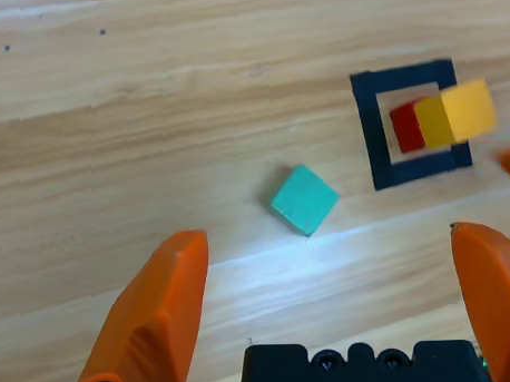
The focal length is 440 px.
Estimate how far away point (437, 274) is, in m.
0.401
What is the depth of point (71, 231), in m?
0.327
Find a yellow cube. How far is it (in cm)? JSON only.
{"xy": [459, 114], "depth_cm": 31.4}
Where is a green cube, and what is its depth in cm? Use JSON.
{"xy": [303, 201], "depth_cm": 32.8}
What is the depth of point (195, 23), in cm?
34.7
